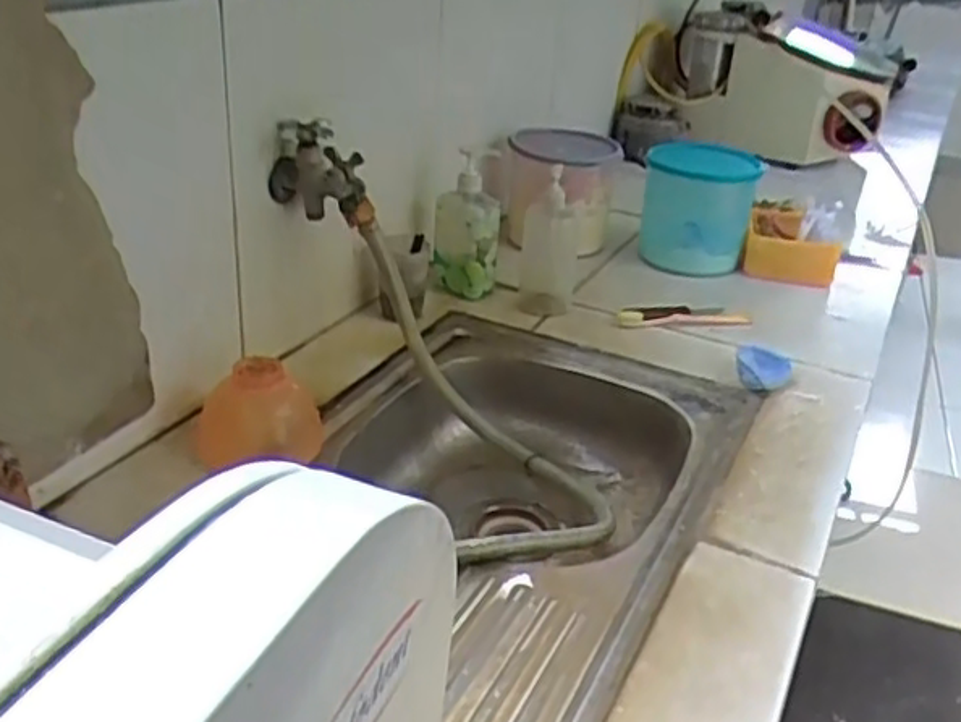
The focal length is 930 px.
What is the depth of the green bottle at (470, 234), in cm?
126.1
